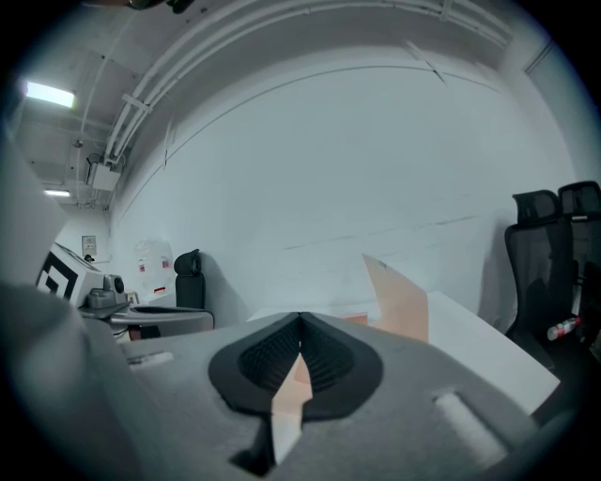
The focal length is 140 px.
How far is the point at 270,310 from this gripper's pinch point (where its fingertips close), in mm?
688

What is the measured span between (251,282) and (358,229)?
2.116ft

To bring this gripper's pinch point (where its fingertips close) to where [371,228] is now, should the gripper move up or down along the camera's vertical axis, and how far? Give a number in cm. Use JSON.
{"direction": "up", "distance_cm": 10.4}

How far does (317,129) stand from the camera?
67.9cm

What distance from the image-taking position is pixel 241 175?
0.802 meters

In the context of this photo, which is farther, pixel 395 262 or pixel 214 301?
pixel 214 301

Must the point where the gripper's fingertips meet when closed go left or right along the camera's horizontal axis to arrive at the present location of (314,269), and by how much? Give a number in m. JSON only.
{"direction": "right", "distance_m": 0.071}

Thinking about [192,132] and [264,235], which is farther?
[192,132]

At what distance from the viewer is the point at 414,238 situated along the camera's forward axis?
0.560 metres

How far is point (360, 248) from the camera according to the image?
629 mm

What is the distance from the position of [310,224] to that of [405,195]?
0.484 metres

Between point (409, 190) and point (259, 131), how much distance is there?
37.30 inches

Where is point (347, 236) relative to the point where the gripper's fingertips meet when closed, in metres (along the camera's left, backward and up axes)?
(-0.226, -0.538, 0.069)

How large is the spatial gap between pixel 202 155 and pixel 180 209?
0.487 meters

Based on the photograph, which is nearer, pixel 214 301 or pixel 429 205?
pixel 429 205

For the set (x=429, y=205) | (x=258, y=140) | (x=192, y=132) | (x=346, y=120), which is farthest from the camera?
(x=192, y=132)

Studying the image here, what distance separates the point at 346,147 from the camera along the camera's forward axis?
2.098 ft

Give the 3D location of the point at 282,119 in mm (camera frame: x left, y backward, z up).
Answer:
(119, -737, 759)

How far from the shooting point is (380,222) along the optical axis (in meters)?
0.604

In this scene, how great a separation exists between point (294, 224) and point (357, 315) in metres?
0.489

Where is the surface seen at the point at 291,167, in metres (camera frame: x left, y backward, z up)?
(0.051, -0.717, 0.390)

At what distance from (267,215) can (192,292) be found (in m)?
0.672

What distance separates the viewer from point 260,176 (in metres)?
0.765

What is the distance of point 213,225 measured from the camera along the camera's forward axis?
0.859m

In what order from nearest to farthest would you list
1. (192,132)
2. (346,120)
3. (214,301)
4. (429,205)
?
(429,205), (346,120), (214,301), (192,132)

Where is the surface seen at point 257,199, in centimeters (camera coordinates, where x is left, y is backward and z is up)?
(24.5, -76.8, 22.7)

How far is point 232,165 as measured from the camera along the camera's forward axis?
0.825 meters
